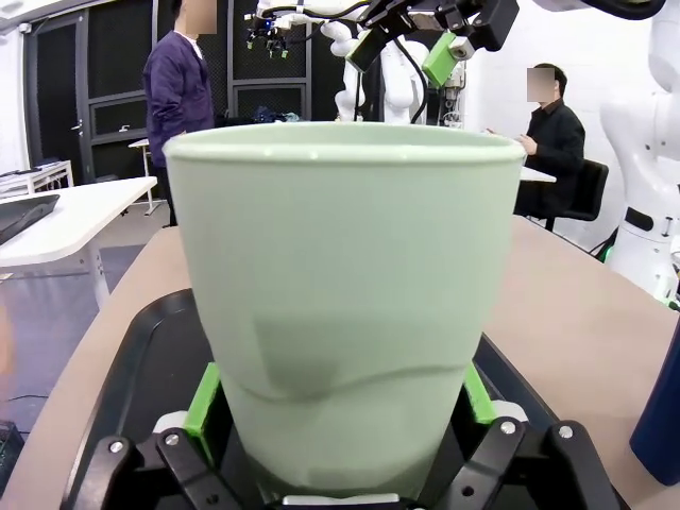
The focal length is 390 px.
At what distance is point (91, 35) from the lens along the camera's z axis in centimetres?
317.2

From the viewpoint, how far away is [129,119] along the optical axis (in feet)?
12.19

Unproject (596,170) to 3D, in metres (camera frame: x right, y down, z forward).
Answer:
(1.580, -0.561, 1.947)

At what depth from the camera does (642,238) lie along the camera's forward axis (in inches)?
19.43

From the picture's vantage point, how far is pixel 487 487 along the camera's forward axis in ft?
0.24

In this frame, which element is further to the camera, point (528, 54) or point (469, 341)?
point (528, 54)

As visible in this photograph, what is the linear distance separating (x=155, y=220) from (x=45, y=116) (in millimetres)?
2053

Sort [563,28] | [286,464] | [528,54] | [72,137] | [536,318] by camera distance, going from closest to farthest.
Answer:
[286,464]
[536,318]
[563,28]
[528,54]
[72,137]

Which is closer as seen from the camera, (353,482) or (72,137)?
(353,482)

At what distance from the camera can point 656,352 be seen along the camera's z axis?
25.0cm

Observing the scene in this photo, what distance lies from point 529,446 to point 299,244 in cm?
8.6

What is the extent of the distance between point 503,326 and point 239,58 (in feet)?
13.96

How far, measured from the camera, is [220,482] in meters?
0.08

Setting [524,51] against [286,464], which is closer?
[286,464]

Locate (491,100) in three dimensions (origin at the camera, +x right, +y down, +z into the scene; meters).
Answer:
(1.663, -1.766, 3.730)

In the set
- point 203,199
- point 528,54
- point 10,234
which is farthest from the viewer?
point 528,54

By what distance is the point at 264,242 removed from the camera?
0.202ft

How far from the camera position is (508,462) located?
0.08m

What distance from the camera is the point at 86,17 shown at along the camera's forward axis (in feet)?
9.99

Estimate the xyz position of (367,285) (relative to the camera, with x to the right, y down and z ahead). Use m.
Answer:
(0.005, 0.004, 0.063)

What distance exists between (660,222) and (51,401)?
0.78 m

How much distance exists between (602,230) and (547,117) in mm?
1244

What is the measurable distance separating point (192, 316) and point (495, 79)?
423.0cm
